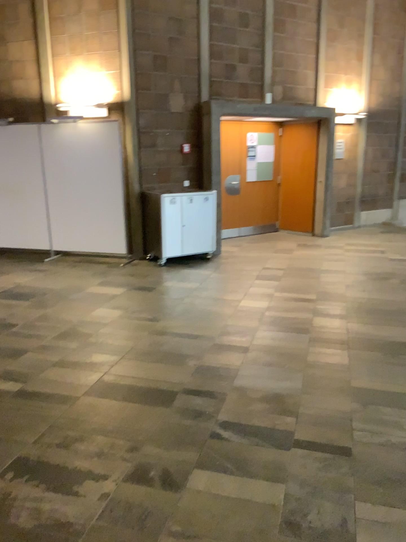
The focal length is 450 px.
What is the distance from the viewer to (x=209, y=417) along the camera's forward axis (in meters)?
2.67

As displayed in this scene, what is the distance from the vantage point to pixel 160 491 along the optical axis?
2088 mm

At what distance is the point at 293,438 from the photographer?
8.06ft

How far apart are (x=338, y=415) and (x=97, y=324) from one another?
236cm

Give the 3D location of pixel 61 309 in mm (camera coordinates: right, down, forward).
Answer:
(-1446, 402, 4586)

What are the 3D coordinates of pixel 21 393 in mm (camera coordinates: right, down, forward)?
(-1194, 812, 2953)

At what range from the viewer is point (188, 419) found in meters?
2.65

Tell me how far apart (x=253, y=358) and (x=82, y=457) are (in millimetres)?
1534

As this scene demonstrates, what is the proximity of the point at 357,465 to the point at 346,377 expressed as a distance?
95 centimetres

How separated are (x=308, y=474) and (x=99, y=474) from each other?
102 cm

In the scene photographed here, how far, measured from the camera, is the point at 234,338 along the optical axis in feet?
12.5

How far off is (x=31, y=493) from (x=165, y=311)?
252 cm

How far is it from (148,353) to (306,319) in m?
1.56

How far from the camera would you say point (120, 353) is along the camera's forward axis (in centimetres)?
355

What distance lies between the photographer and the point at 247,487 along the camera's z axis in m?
2.10

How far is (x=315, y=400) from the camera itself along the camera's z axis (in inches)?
112

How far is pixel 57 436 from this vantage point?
2.51 metres

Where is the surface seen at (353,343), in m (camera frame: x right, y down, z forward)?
(1.22, 0.60, 3.69)
